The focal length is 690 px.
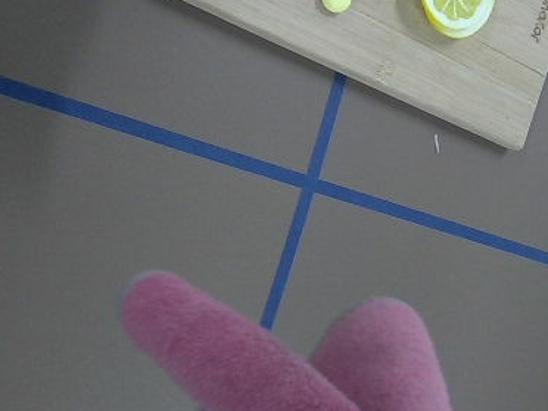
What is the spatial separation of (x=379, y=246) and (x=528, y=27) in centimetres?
21.4

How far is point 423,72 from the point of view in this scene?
498 mm

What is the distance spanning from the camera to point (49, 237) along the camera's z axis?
1.415ft

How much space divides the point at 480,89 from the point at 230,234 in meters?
0.225

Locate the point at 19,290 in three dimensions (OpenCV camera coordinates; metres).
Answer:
(-0.151, 0.051, 0.429)

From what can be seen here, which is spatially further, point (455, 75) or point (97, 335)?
point (455, 75)

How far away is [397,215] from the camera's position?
0.521 m

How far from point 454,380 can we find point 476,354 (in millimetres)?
29

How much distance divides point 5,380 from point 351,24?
318mm

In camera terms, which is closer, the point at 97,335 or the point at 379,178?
the point at 97,335

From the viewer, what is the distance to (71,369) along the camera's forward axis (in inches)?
17.52

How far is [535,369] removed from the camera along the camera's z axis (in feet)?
1.942

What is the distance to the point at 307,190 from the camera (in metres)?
0.491

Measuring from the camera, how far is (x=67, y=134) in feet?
1.403

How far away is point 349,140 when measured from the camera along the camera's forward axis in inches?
19.65

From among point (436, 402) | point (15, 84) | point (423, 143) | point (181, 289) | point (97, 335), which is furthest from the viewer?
point (423, 143)

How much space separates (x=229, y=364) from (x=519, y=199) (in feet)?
1.452

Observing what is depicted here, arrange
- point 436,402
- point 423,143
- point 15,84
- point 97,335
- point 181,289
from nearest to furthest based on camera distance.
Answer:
point 436,402, point 181,289, point 15,84, point 97,335, point 423,143

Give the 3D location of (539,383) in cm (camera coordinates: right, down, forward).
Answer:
(23.6, 15.9, 59.6)

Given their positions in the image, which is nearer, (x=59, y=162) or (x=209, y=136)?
(x=59, y=162)

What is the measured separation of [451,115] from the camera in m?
0.513

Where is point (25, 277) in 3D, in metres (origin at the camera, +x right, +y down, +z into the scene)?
(-0.148, 0.043, 0.429)

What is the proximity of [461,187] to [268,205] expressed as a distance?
166 mm
